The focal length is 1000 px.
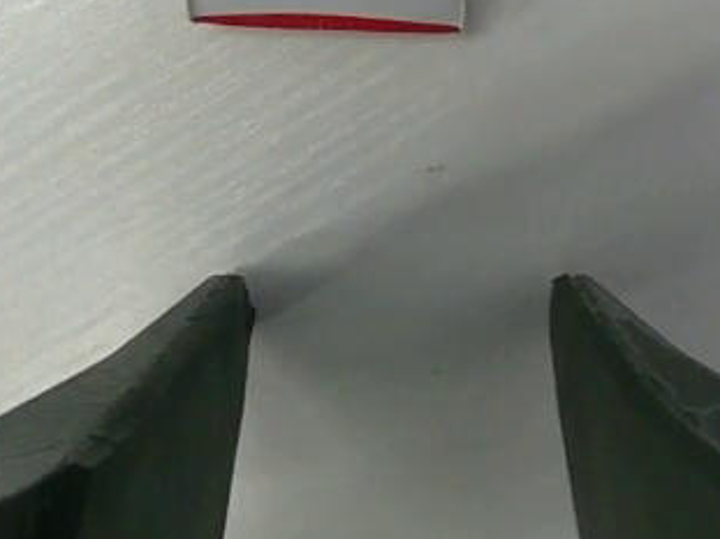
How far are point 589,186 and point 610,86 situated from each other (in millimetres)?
15

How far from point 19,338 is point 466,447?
71 mm

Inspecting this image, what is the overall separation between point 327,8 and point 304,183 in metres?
0.026

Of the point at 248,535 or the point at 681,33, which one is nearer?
the point at 681,33

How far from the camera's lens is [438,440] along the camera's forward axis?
0.160 meters

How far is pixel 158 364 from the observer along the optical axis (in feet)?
0.353

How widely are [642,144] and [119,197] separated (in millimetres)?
78

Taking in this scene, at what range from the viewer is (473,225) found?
0.150m

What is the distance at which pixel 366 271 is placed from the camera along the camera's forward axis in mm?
153

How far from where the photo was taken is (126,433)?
0.301 ft

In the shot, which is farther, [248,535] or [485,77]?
[248,535]

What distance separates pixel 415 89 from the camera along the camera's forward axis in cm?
14.4

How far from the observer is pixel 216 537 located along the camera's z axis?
0.137 metres

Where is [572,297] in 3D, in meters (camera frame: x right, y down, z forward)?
(0.030, 0.004, 0.141)

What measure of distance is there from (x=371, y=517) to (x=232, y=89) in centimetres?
7.1

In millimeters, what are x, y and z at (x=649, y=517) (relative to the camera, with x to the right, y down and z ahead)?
(28, 24, 99)

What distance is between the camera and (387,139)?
0.481 ft

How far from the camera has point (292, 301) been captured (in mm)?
154

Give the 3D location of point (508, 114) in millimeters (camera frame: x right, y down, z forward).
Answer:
(22, -23, 145)

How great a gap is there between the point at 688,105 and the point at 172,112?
0.250 feet
